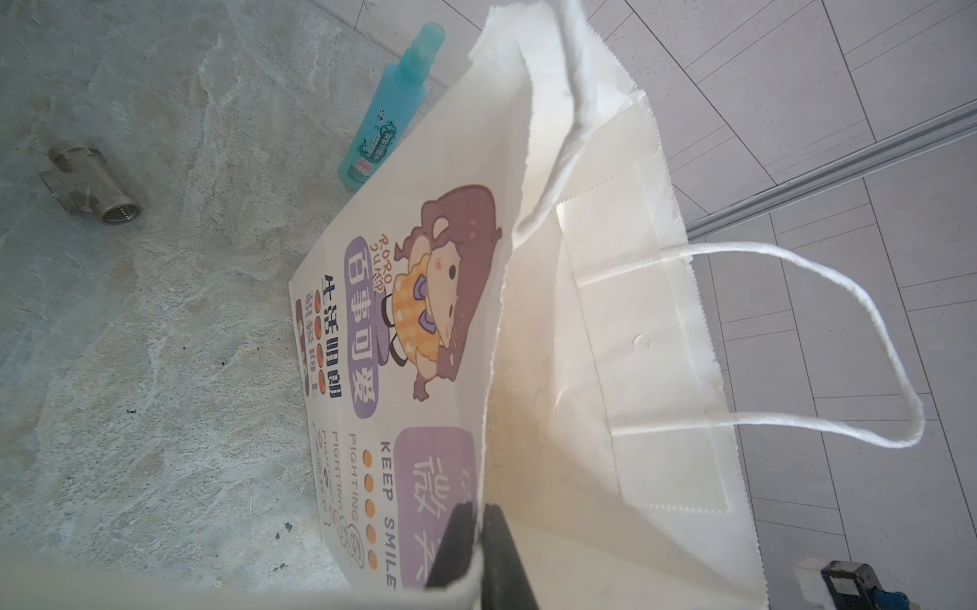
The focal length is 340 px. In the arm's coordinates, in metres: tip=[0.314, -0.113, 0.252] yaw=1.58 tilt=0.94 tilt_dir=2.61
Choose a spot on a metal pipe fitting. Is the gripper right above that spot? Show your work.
Metal pipe fitting: pixel (89, 182)
Going straight down, the gripper lands at: (299, 465)
Gap right in the picture ≈ -0.156 m
Gap up in the picture ≈ 0.175 m
Picture right, in the arm's axes = (cos(yaw), sin(yaw)) = (cos(1.58), sin(1.58)) = (-0.009, 1.000)
Picture up, in the arm's axes = (-sin(yaw), cos(yaw)) = (-1.000, -0.009)
Move = gap right × picture right + gap up × picture up = -0.156 × (-0.009, 1.000) + 0.175 × (-1.000, -0.009) = (-0.174, -0.158) m
Target = tip + move = (0.314, -0.113) + (-0.174, -0.158) = (0.140, -0.271) m
Distance to move = √((-0.174)² + (-0.158)²) = 0.235 m
Lined up (within 0.02 m)? 0.235 ≥ 0.02, so no
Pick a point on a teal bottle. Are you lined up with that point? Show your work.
Teal bottle: pixel (391, 105)
Going straight down, the gripper lands at: (299, 465)
Gap right in the picture ≈ 0.010 m
Gap up in the picture ≈ 0.251 m
Picture right, in the arm's axes = (cos(yaw), sin(yaw)) = (cos(1.58), sin(1.58)) = (-0.009, 1.000)
Picture up, in the arm's axes = (-sin(yaw), cos(yaw)) = (-1.000, -0.009)
Move = gap right × picture right + gap up × picture up = 0.010 × (-0.009, 1.000) + 0.251 × (-1.000, -0.009) = (-0.251, 0.008) m
Target = tip + move = (0.314, -0.113) + (-0.251, 0.008) = (0.063, -0.105) m
Distance to move = √((-0.251)² + 0.008²) = 0.251 m
Lined up (within 0.02 m)? 0.251 ≥ 0.02, so no
